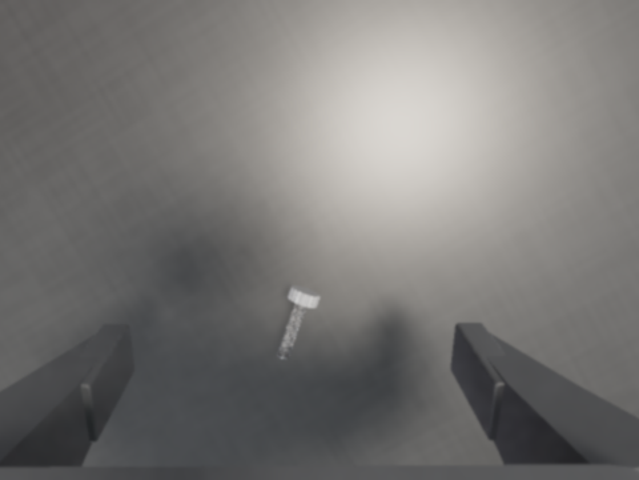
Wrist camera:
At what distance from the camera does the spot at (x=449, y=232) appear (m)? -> 0.236 metres
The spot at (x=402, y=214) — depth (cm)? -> 23.5 centimetres
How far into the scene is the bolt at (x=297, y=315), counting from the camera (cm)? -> 23.1 centimetres
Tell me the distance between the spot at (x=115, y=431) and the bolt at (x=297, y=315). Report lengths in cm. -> 11.3 centimetres
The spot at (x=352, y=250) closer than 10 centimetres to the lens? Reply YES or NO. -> NO
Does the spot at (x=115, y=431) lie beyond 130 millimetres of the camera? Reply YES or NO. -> YES
